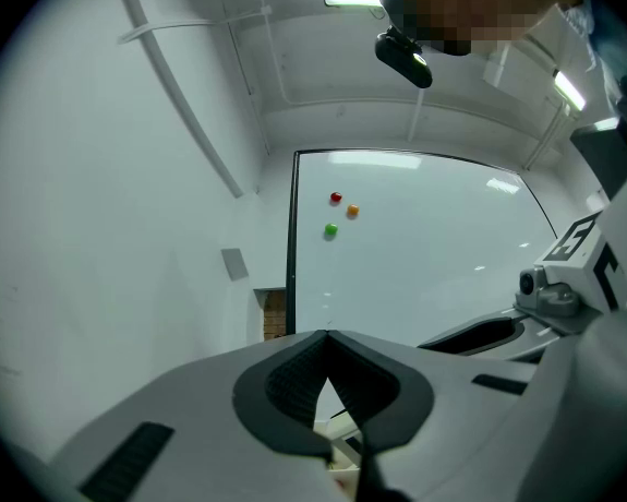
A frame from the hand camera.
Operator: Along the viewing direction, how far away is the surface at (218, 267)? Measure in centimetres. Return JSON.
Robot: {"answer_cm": 91.4}
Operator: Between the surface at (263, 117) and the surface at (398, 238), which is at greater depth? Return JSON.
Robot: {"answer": "surface at (263, 117)"}
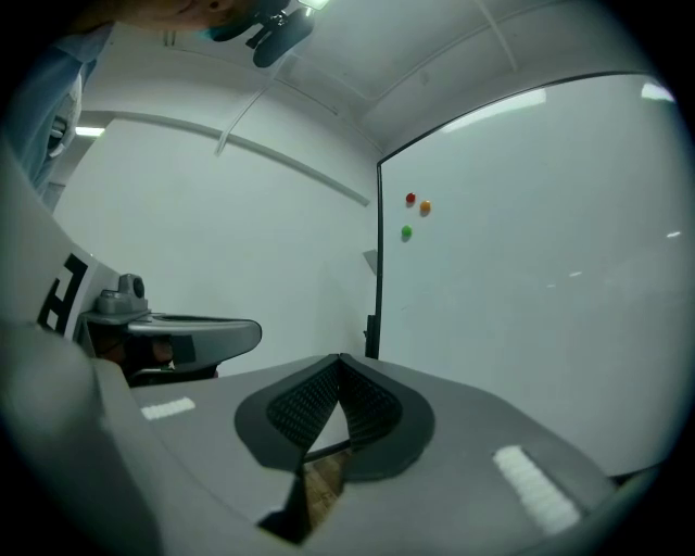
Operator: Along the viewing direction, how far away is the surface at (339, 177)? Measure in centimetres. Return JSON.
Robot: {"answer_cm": 115.7}
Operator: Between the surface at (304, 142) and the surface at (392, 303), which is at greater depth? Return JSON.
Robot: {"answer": "surface at (304, 142)"}
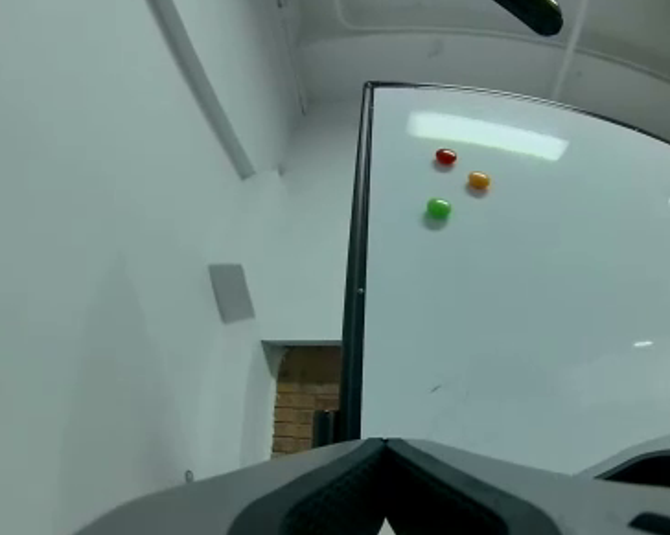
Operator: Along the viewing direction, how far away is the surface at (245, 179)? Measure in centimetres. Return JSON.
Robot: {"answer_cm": 119.8}
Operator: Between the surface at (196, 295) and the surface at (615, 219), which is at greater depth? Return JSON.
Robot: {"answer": "surface at (196, 295)"}
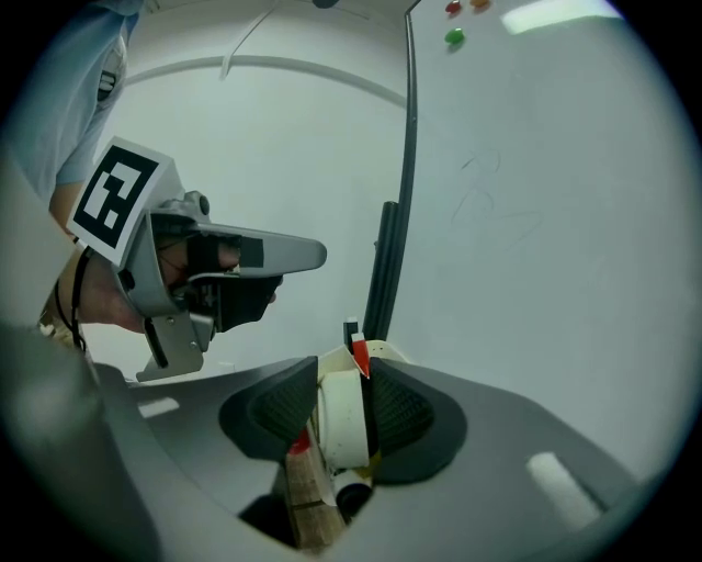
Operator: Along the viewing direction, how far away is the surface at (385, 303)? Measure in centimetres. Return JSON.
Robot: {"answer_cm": 19.1}
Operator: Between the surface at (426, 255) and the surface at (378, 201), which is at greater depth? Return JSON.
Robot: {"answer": "surface at (378, 201)"}
